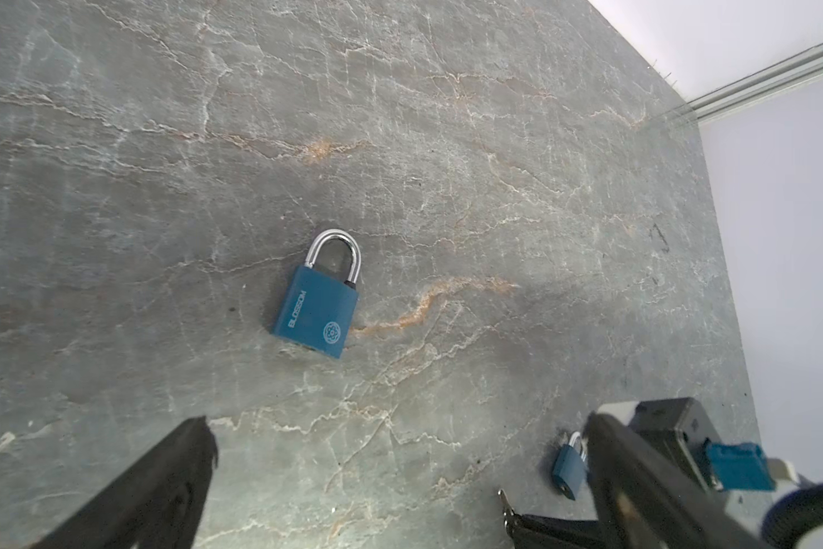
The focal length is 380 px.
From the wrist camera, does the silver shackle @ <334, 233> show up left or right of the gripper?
Left.
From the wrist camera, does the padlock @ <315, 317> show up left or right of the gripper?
Left.
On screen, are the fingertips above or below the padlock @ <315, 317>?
Below.
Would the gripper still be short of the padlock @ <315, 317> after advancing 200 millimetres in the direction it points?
No.
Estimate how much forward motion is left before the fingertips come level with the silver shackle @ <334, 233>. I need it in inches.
About 5 inches.
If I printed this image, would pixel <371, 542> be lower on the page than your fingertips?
Yes.
